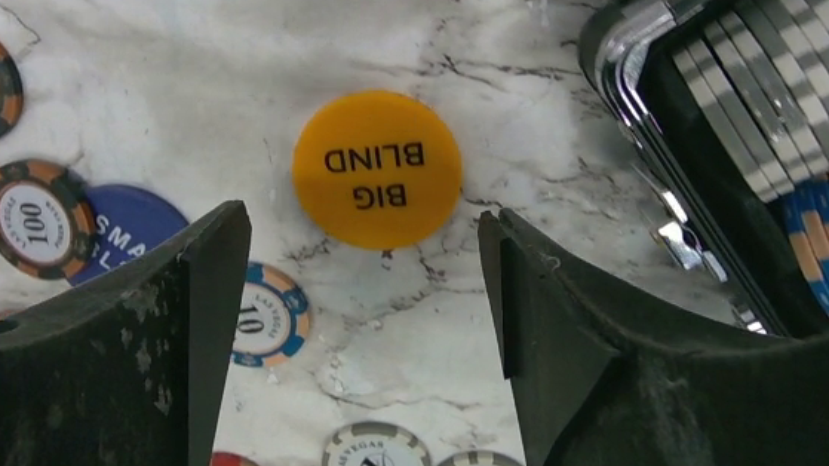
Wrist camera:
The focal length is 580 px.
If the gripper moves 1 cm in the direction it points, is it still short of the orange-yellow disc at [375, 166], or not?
Yes.

